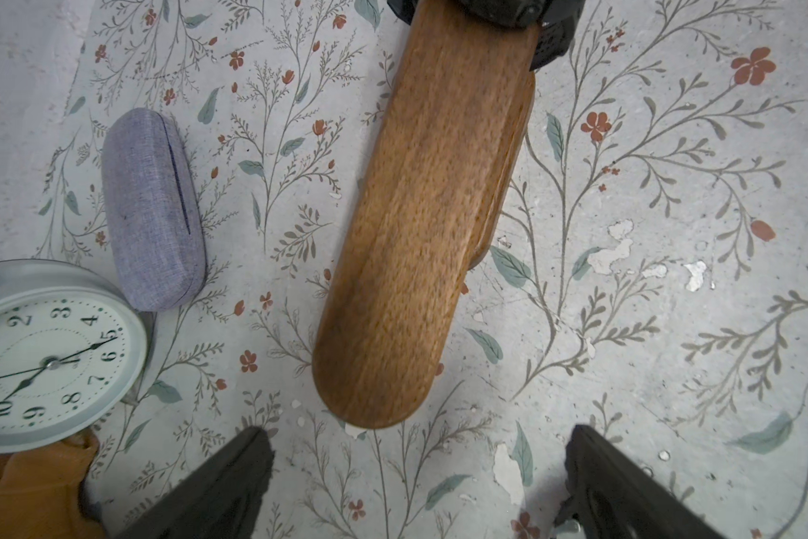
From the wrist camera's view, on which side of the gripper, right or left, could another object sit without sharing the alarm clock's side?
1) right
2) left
1
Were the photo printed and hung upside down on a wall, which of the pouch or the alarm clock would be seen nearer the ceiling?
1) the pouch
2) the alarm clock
2
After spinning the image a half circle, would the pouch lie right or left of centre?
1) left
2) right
2
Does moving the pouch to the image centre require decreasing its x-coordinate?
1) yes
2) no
2
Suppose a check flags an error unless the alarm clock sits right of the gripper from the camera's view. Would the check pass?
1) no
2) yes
1
